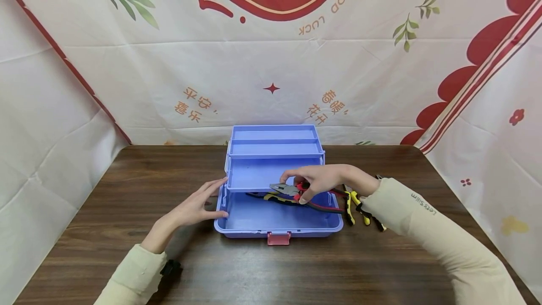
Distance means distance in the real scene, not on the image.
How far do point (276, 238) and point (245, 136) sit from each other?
291 mm

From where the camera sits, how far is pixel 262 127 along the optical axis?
1.890ft

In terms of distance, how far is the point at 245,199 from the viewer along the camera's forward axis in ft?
1.756

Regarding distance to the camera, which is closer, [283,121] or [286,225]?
[286,225]

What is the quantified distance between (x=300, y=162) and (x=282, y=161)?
0.051 meters

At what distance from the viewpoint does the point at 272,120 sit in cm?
62.2

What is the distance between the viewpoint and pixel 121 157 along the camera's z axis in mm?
655

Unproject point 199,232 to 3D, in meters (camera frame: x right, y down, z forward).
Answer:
(-0.153, 0.213, 0.482)

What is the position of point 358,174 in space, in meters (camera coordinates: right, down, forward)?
(0.155, 0.040, 0.326)

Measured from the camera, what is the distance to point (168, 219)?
0.373m

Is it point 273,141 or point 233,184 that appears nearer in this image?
point 233,184

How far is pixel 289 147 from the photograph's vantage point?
1.753 ft

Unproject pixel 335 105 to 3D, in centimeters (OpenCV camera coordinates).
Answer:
(20.9, -15.1, 58.2)

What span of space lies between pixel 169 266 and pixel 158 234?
0.072 m

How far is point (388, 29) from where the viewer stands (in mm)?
438

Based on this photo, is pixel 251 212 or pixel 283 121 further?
pixel 283 121

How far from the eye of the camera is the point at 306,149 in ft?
1.724

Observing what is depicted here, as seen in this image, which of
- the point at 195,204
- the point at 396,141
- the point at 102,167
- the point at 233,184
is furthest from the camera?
the point at 396,141

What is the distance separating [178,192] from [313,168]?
0.390 metres

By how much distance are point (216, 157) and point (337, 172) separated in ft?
1.427

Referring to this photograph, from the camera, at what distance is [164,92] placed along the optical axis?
526mm

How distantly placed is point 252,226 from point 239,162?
0.182 meters

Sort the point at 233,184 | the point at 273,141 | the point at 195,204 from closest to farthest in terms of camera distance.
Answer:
the point at 195,204 → the point at 233,184 → the point at 273,141
